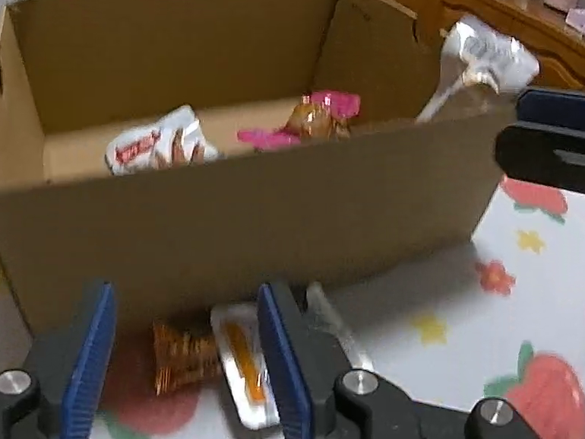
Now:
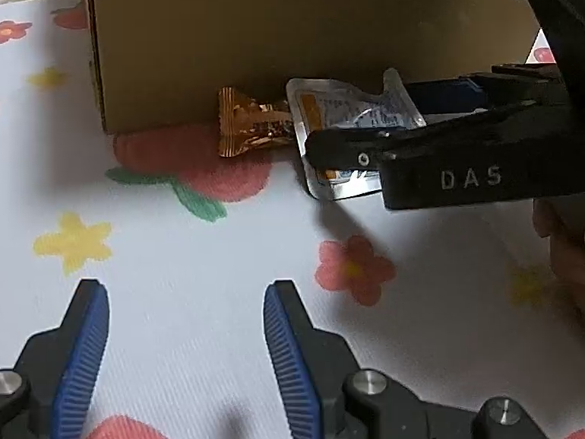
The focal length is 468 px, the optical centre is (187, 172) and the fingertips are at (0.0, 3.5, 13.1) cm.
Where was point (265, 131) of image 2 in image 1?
[194, 366]
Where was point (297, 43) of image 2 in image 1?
[228, 260]
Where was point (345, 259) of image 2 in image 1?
out of view
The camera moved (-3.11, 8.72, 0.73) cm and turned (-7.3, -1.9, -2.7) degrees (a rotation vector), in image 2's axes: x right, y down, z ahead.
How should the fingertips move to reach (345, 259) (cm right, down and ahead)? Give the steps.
In image 1: out of view, so can't triangulate
Depth by eye ~ 18.6 cm
Right of the camera ~ 6.6 cm
Down from the camera ~ 3.6 cm
Offset = (right, down, depth) - fingertips = (6.6, 3.6, 18.6) - (0.0, 3.5, 13.1) = (6.6, 0.1, 5.5) cm
Would the fingertips close on that exact spot? no
